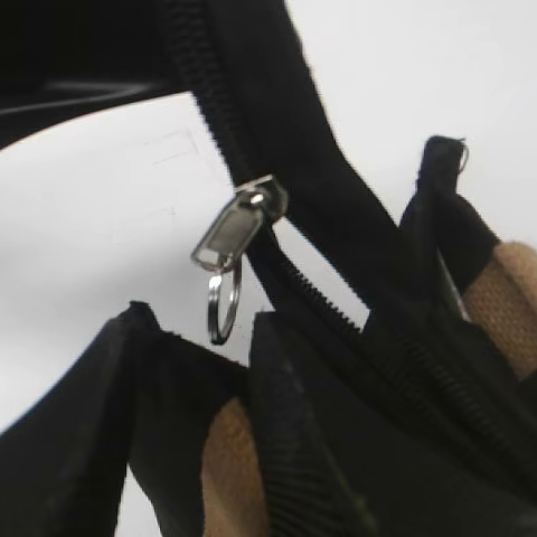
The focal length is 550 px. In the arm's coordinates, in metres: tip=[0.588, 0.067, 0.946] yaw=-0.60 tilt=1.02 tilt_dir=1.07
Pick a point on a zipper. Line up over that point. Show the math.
Zipper: pixel (530, 474)
Where the gripper would land: (194, 363)
Offset right in the picture ~ 0.059 m
Offset up in the picture ~ -0.028 m
Picture right, in the arm's axes = (cos(yaw), sin(yaw)) = (cos(-0.60), sin(-0.60)) = (0.825, -0.565)
Picture up, in the arm's axes = (-sin(yaw), cos(yaw)) = (0.565, 0.825)
Move = offset right * picture right + offset up * picture up = 0.059 * (0.825, -0.565) + (-0.028) * (0.565, 0.825) = (0.033, -0.056) m
Target = tip + move = (0.588, 0.067) + (0.033, -0.056) = (0.621, 0.011) m
Distance to move = sqrt(0.033**2 + (-0.056)**2) = 0.065 m
Lined up to begin with (within 0.02 m)? 0.065 >= 0.02, so no
